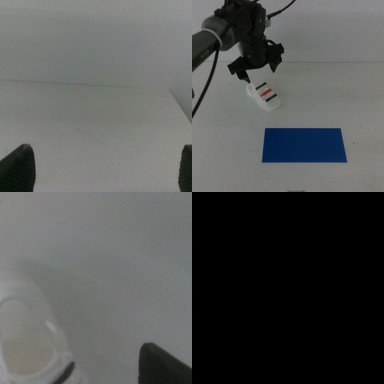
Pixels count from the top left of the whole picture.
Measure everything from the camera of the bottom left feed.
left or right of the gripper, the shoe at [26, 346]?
left

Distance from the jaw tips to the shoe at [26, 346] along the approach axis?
67 mm

